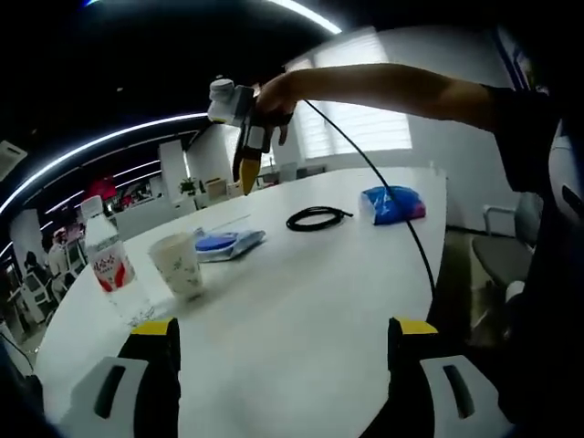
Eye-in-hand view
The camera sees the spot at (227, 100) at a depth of 23.4cm.
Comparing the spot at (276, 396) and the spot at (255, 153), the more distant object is the spot at (255, 153).
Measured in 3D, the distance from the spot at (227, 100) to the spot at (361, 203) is 34.6cm.
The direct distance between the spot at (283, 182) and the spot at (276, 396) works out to 275.4cm.
